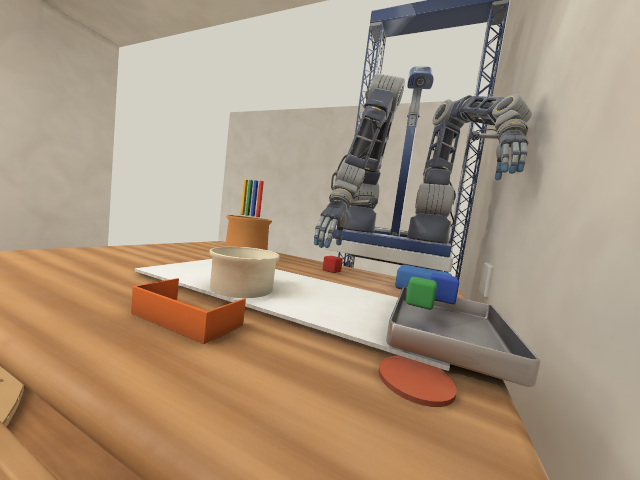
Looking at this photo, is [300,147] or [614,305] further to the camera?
[300,147]

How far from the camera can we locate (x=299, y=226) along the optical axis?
4813 mm

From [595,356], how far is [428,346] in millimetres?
246

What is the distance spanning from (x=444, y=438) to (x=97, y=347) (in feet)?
0.98

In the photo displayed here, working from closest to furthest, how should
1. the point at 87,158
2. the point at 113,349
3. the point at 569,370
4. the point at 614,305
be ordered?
1. the point at 113,349
2. the point at 614,305
3. the point at 569,370
4. the point at 87,158

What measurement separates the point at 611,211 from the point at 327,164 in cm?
440.4

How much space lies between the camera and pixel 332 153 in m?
4.51

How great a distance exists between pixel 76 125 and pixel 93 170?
53.5 cm

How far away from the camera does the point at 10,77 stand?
2.65 metres

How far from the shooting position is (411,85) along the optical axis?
40.62 inches

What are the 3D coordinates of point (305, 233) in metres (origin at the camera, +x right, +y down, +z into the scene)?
(-0.265, -0.119, 4.768)

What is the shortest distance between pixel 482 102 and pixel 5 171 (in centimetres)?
423.3

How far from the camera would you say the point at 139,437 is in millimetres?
159

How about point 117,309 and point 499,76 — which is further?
point 499,76

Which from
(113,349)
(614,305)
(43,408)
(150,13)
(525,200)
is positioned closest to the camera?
(113,349)

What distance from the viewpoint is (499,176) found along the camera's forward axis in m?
0.70

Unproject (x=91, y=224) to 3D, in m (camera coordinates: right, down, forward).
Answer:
(-3.028, -0.205, 3.459)

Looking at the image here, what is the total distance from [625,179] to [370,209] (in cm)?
72.8

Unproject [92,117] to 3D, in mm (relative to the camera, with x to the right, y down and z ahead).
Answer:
(-2873, -1547, 3296)

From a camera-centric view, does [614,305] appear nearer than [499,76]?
Yes

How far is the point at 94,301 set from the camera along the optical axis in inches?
13.11

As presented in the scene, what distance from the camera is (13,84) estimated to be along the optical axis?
2670 mm

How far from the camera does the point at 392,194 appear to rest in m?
4.13
